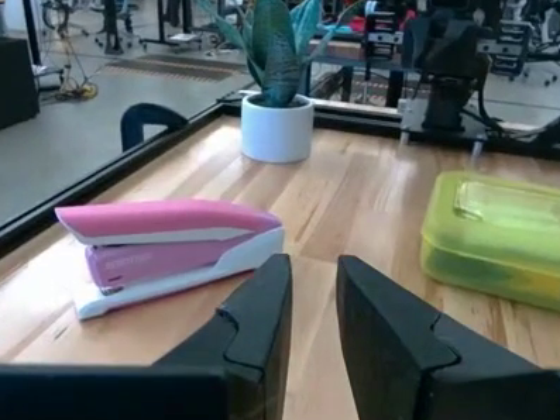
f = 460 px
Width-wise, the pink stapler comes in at 7 cm.
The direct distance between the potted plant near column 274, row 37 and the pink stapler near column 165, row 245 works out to 30 cm.
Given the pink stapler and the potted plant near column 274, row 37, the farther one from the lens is the potted plant.
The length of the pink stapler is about 15 cm.
